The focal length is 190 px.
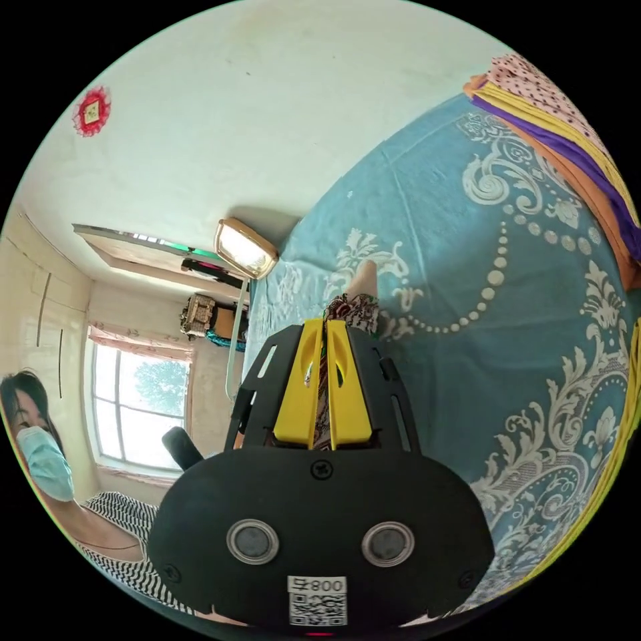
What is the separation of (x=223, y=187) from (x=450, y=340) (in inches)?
38.53

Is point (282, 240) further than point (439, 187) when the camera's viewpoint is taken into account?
Yes

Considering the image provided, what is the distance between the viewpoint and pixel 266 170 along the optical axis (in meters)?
0.567

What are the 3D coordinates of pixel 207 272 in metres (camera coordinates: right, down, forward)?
(-0.895, -0.428, 1.316)

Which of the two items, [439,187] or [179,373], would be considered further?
[179,373]

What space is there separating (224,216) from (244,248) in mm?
227

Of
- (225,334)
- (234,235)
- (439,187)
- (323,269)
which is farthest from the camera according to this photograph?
(225,334)

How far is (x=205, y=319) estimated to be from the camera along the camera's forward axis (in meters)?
2.373

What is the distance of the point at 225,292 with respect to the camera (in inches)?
91.09

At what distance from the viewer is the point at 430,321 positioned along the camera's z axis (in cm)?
24.9

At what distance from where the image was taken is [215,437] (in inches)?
117.54

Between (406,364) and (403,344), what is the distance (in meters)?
0.034

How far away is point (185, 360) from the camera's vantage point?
9.348 ft

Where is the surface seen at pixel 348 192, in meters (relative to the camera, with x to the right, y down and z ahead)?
(0.090, -0.417, 0.500)

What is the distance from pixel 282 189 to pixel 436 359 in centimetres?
81.9

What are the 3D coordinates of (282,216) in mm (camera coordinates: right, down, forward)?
(-180, -541, 825)

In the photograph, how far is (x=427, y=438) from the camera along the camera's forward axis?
20.9 cm

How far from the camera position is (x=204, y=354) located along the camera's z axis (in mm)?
3076

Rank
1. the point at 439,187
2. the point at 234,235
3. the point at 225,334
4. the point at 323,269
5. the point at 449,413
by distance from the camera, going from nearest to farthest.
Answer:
1. the point at 449,413
2. the point at 439,187
3. the point at 323,269
4. the point at 234,235
5. the point at 225,334

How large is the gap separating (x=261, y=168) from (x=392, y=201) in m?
0.554

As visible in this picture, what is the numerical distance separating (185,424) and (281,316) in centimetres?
363.2

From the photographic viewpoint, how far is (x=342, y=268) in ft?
1.533

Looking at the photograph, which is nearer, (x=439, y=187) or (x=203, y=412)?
(x=439, y=187)
